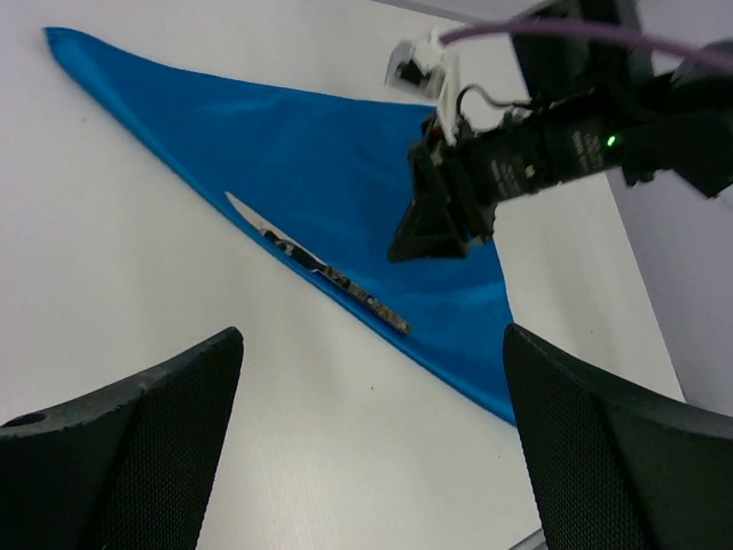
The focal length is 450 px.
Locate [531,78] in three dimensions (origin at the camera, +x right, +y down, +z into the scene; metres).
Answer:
(0.104, -0.130, 0.292)

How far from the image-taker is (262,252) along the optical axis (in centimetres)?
44.0

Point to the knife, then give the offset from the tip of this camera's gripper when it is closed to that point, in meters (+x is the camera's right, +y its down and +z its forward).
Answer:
(315, 265), offset (-0.056, -0.031, 0.305)

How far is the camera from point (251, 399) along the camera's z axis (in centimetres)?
39.7

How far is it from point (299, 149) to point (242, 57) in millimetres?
121

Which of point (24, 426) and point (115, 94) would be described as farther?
point (115, 94)

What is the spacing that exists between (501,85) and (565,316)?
0.377m

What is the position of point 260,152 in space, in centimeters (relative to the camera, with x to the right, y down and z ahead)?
(-11.7, -12.9, 46.7)

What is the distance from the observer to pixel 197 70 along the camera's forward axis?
0.461 metres

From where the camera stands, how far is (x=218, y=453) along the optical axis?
0.433 feet

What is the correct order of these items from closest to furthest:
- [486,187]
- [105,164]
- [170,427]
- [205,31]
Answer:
[170,427] < [486,187] < [105,164] < [205,31]

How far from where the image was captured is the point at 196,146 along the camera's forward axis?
0.434 meters

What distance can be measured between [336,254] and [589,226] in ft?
1.531

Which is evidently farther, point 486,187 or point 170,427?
point 486,187

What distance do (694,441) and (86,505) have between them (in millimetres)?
93

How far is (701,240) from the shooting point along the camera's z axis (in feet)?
2.399

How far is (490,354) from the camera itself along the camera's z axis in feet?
1.781

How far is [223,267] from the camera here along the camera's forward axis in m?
0.418
